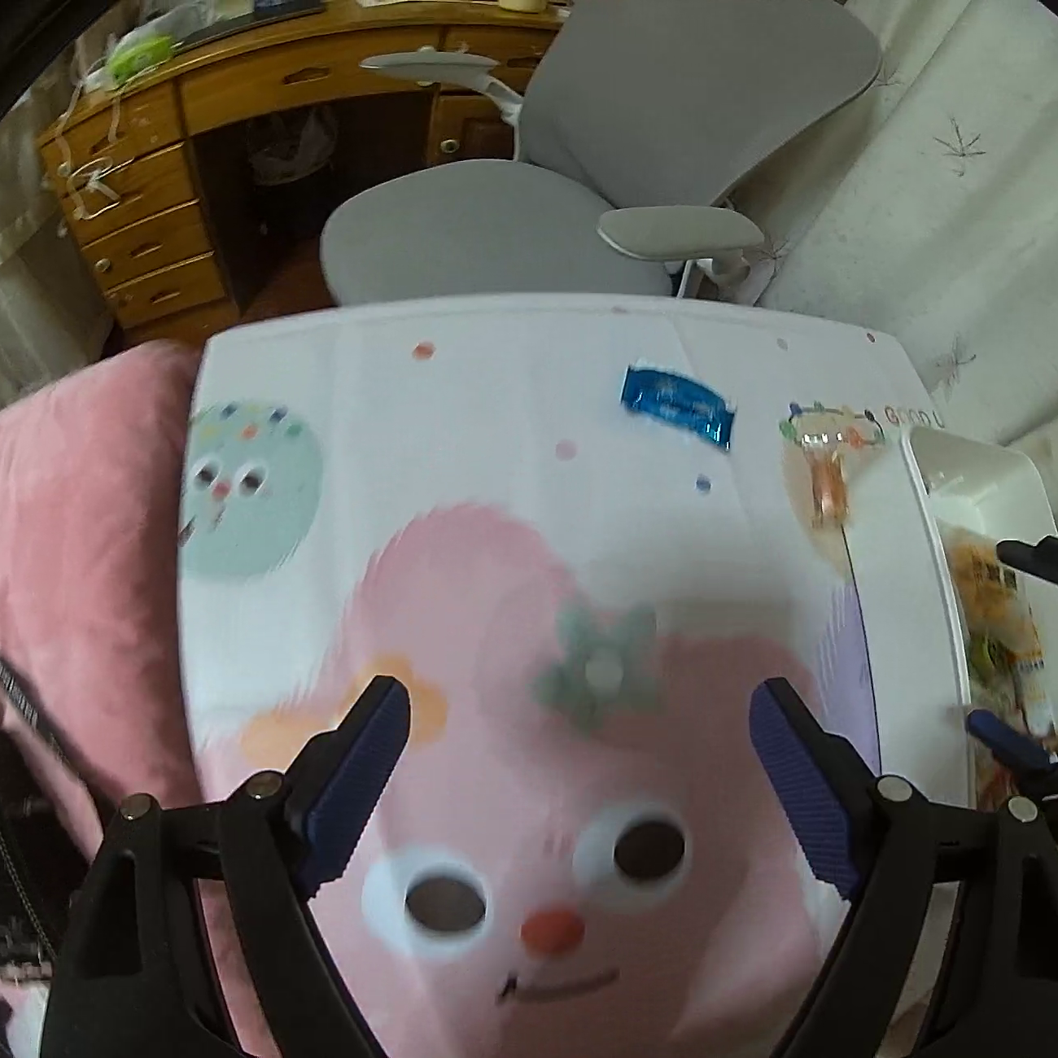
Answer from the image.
Prompt: If the robot grabbed at the view's centre and missed the white bin at pixel (898,602), which way should the next attempt move, left or right?
A) left
B) right
Response: B)

Prompt: If the white bin at pixel (898,602) were pushed directly away from the centre of the photo, which way would it move in the image, left or right?
A) left
B) right
Response: B)

